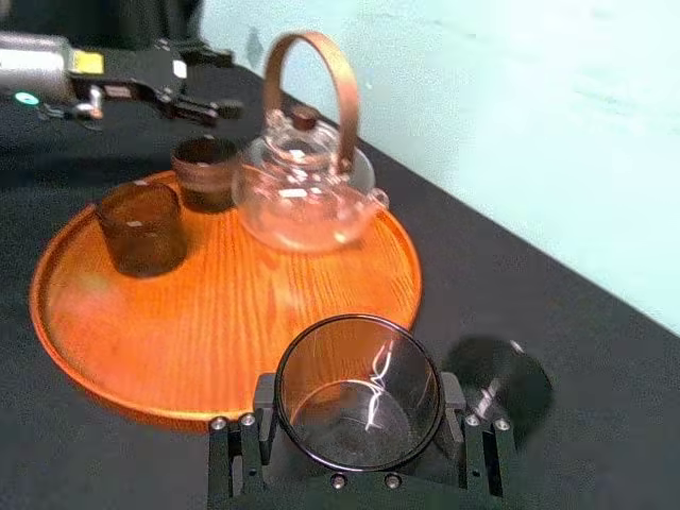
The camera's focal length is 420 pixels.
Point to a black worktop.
column 595, row 426
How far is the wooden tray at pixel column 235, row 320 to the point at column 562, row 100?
A straight line from the wooden tray at pixel column 235, row 320 to the point at column 562, row 100 would be 36.0 cm long.
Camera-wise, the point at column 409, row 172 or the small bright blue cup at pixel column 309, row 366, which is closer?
I don't see a small bright blue cup.
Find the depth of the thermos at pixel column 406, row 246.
I don't see any thermos in this image.
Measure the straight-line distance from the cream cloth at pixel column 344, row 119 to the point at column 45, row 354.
I'd need a view that shows the cream cloth, and this one doesn't.
